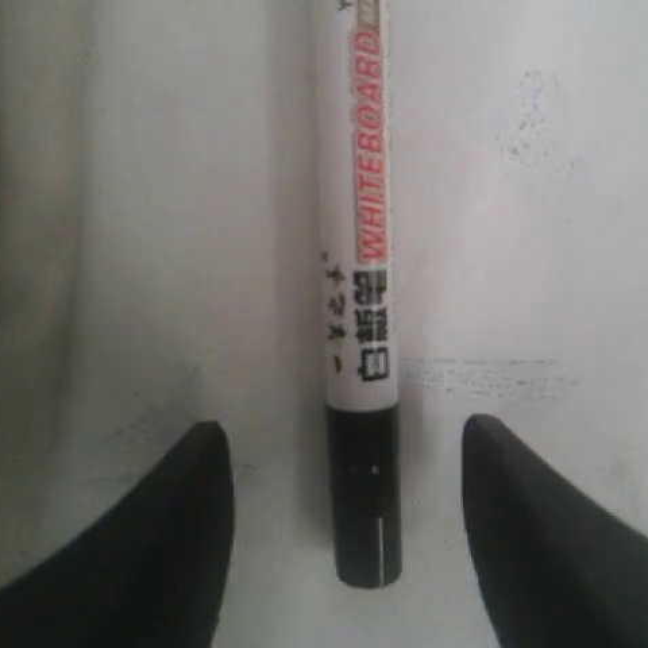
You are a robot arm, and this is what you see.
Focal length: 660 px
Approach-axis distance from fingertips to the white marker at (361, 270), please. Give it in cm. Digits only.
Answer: 1.4
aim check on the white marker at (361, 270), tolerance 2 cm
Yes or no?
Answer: No
